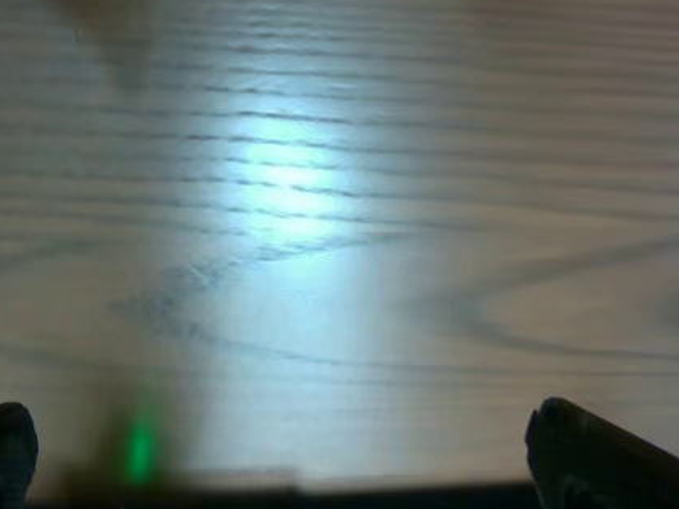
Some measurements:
[INFO] the spot at <611, 269> camera distance: 20.4 centimeters
[INFO] the spot at <29, 52> to the spot at <611, 269> dist: 20.1 centimeters
[INFO] the spot at <12, 383> distance to camera: 20.0 centimeters
[INFO] est. distance the spot at <618, 359> to the spot at <12, 73>: 25.7 centimeters
[INFO] far object the spot at <618, 359> vs the spot at <12, 73>: the spot at <618, 359>
[INFO] distance from camera to the spot at <442, 325>: 21.2 centimeters
[INFO] measured depth of the spot at <29, 52>: 11.6 centimeters
